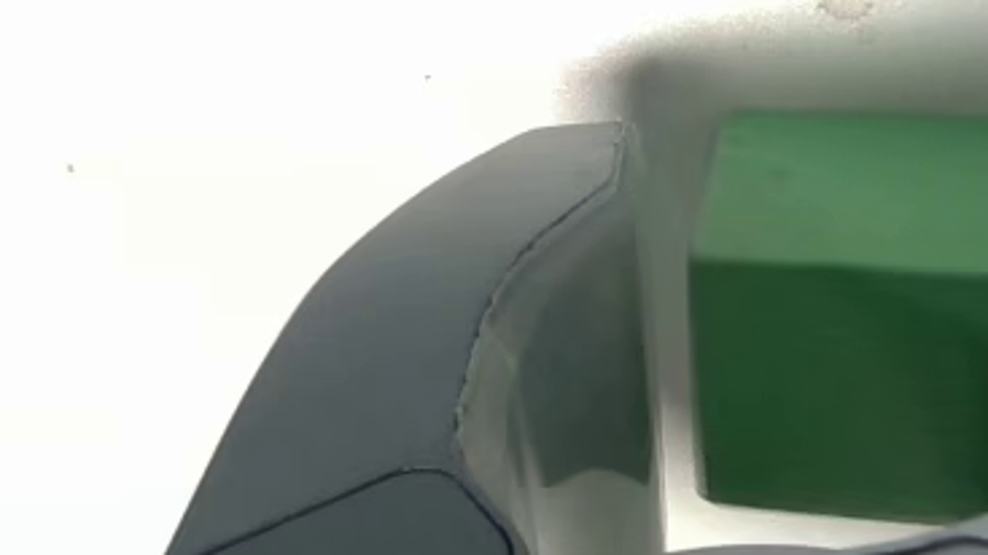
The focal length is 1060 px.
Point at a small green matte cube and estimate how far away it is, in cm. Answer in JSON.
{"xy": [862, 311], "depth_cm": 11.3}
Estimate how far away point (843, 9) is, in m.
0.142
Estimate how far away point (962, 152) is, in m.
0.135
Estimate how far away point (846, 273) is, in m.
0.112
